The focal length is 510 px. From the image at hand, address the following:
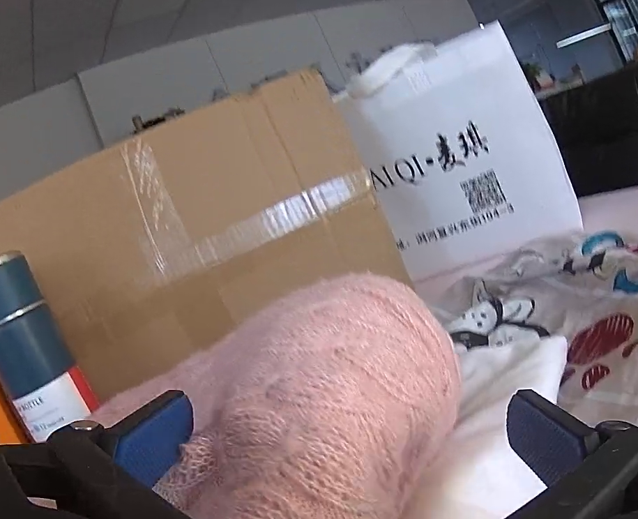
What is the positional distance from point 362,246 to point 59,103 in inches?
159.91

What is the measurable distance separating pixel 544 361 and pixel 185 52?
4505 mm

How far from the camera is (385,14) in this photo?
509.7 cm

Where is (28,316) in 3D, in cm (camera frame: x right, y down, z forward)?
(-22.5, 4.3, 35.8)

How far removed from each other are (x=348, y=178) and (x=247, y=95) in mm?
128

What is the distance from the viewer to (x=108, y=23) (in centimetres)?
323.8

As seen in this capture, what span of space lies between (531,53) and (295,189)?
241.39 inches

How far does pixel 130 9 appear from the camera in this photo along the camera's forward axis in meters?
3.195

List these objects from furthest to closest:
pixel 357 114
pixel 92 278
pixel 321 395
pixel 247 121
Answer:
pixel 357 114 → pixel 247 121 → pixel 92 278 → pixel 321 395

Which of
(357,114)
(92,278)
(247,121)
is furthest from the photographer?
(357,114)

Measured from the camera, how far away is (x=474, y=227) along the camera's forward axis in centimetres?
60.3

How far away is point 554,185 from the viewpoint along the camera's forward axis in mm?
559

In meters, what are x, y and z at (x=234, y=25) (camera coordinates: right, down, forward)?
(-0.779, -2.112, 4.345)

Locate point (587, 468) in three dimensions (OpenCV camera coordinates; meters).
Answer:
(0.043, 0.034, 0.071)

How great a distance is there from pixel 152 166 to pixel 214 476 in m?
0.391

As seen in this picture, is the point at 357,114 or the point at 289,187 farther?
the point at 357,114

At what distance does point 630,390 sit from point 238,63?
4612 millimetres

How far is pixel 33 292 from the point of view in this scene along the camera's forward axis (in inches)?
14.44

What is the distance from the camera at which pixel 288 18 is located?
15.127 feet

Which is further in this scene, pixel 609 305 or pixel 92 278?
pixel 92 278

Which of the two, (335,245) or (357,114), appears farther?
(357,114)

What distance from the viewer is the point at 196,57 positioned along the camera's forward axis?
13.748 feet

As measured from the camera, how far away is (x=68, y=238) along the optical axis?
0.436m
